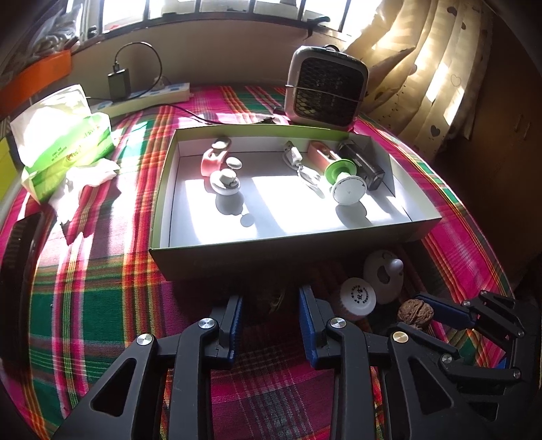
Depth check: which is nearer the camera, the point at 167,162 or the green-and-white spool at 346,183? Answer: The point at 167,162
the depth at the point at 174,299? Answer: 11.6 centimeters
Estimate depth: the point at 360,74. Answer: 21.8 centimeters
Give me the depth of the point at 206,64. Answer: 40.6 centimeters
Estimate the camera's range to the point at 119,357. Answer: 5.2 centimeters
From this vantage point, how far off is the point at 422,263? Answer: 16.4 centimeters
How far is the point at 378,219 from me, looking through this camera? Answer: 18.7 centimeters
